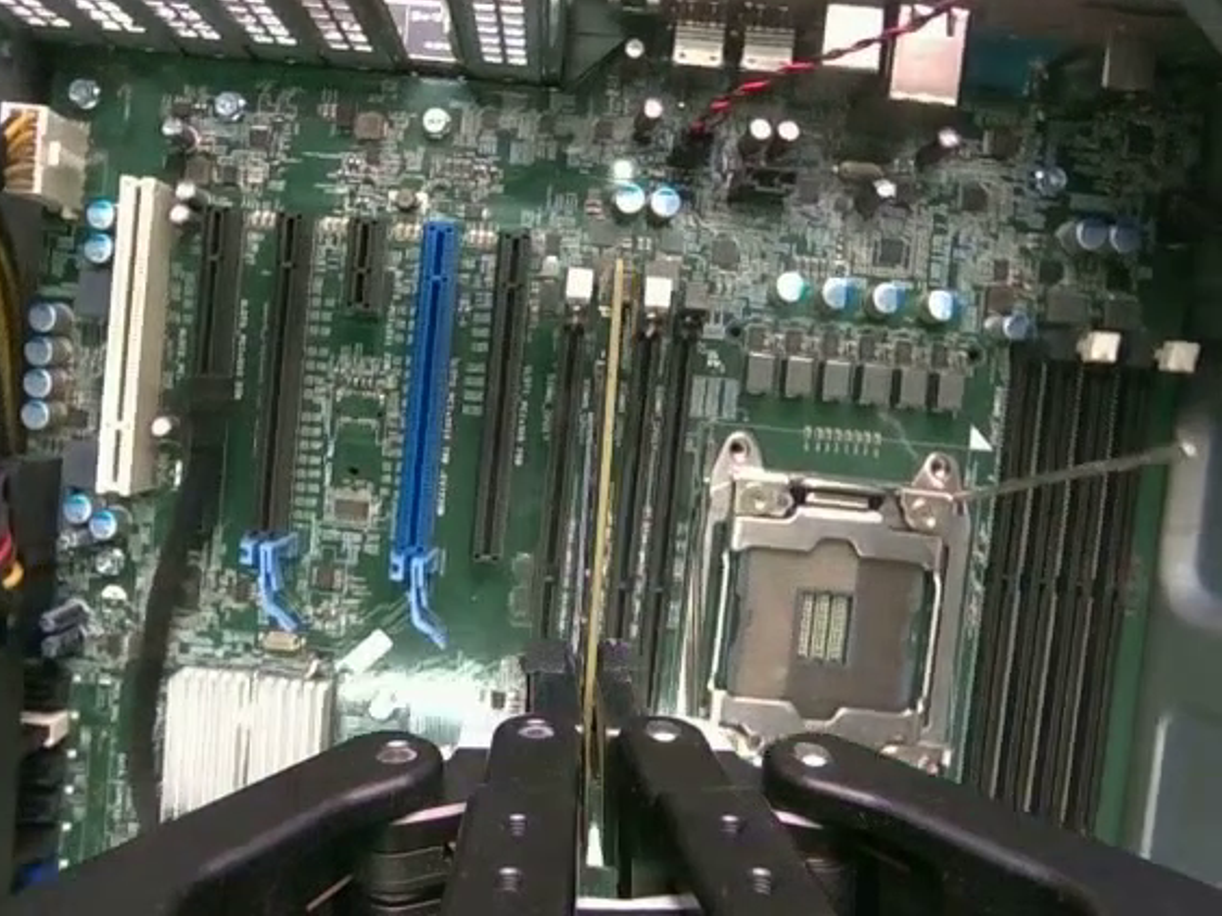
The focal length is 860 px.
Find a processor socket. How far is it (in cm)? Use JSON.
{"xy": [843, 574], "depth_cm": 23.8}
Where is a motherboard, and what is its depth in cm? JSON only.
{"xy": [587, 363], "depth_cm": 23.9}
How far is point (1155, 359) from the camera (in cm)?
22.3
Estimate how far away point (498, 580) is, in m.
0.243
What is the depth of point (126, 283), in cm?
22.9
